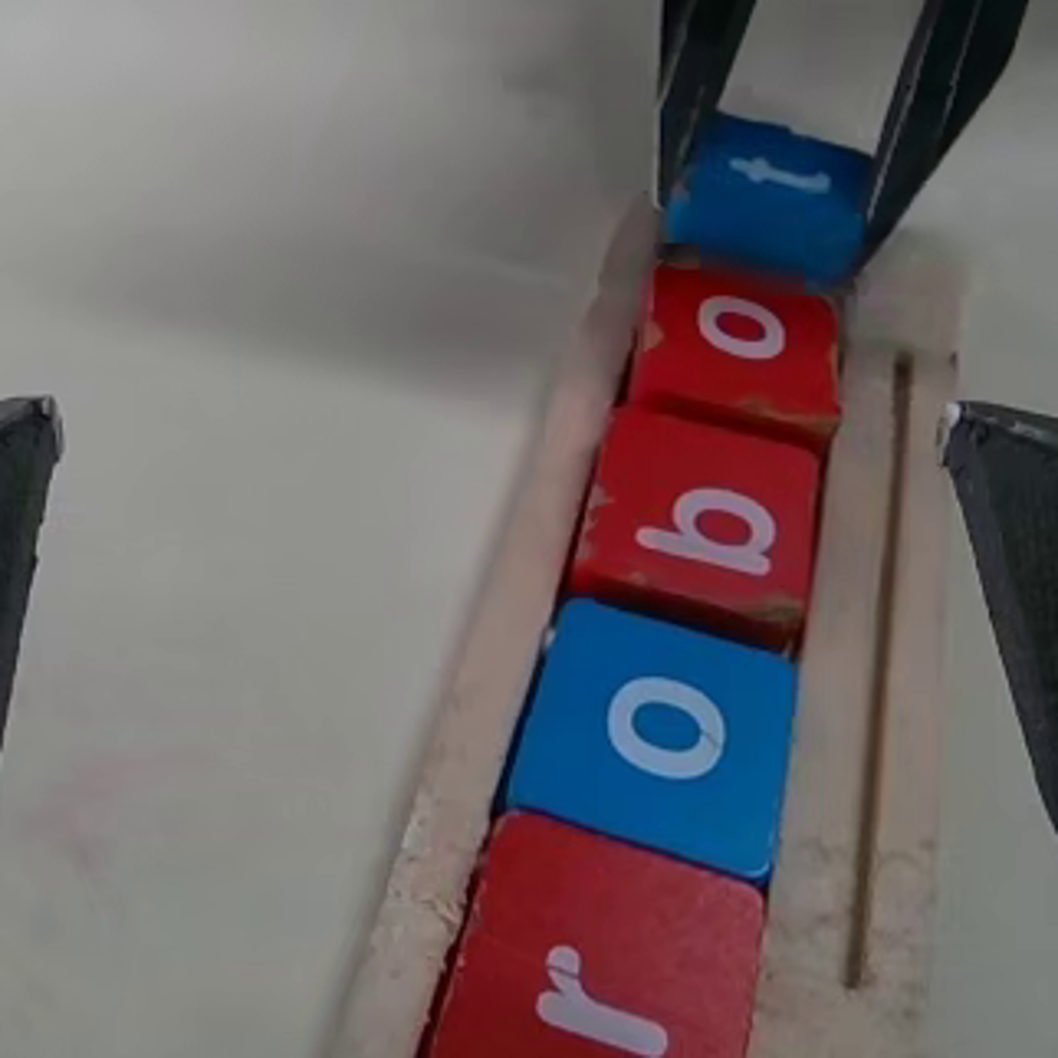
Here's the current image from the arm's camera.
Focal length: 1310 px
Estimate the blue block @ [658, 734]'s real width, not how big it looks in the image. 31 mm.
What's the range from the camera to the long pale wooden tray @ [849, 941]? 143 mm.
